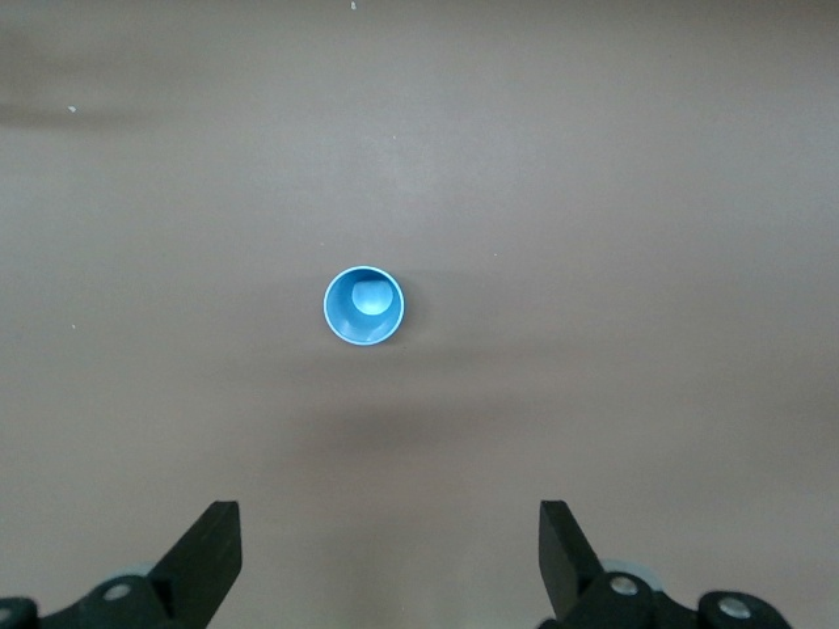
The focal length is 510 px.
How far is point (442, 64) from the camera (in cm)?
55.5
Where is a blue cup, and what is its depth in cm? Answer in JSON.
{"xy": [362, 300], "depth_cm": 58.4}
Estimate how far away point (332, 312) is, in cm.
55.7
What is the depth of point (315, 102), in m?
0.559
